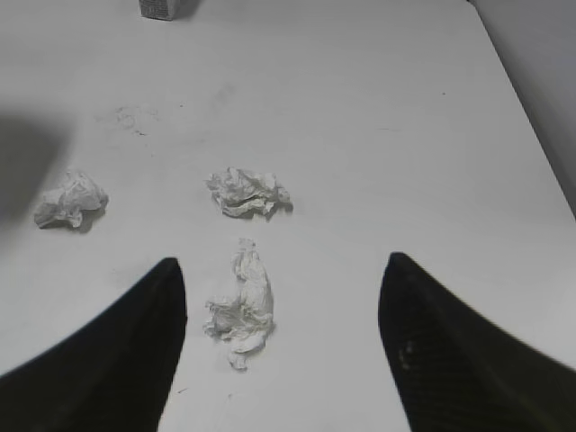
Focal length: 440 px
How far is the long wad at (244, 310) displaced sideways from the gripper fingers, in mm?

Approximately 26 millimeters to the left.

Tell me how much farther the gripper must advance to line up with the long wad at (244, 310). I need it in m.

Still 0.143 meters.

